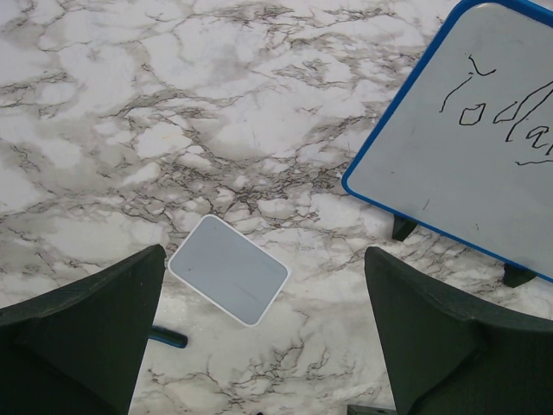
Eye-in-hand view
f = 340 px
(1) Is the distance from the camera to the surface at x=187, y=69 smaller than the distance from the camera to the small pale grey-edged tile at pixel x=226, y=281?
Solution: No.
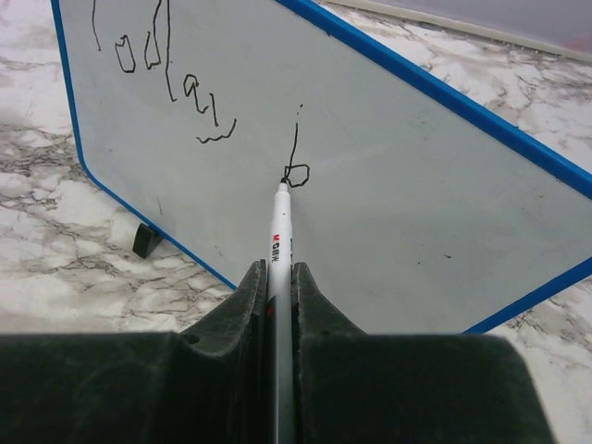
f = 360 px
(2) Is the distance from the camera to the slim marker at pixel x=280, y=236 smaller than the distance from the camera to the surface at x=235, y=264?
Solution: Yes.
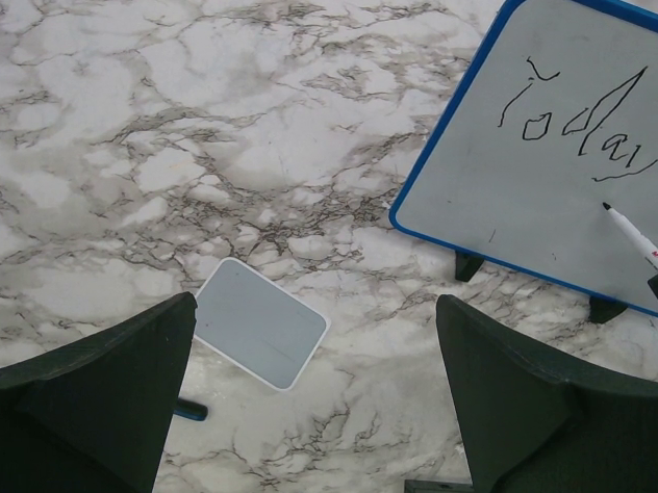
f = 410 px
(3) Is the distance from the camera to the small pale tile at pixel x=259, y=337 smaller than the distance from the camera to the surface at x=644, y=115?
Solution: No.
